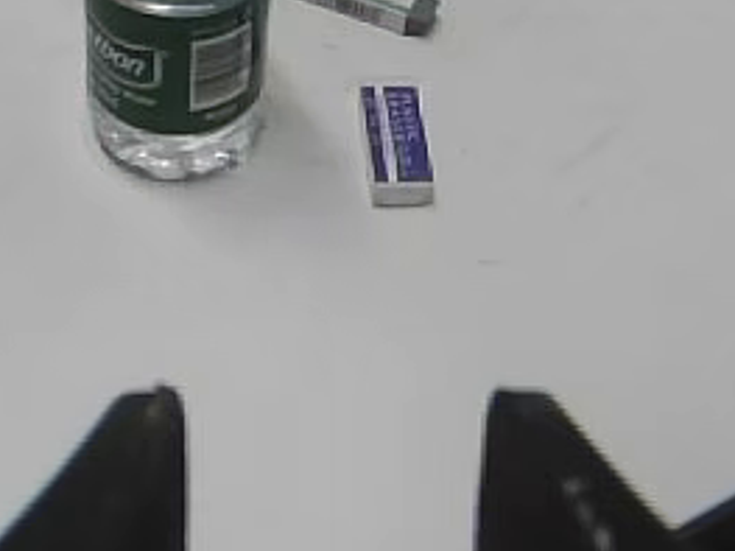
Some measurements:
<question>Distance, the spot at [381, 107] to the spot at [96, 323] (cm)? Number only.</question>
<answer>12.2</answer>
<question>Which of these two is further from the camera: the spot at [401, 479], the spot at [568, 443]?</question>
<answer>spot at [401, 479]</answer>
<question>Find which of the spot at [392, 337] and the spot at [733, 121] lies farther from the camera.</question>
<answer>spot at [733, 121]</answer>
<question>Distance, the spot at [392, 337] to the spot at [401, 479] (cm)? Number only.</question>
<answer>4.6</answer>
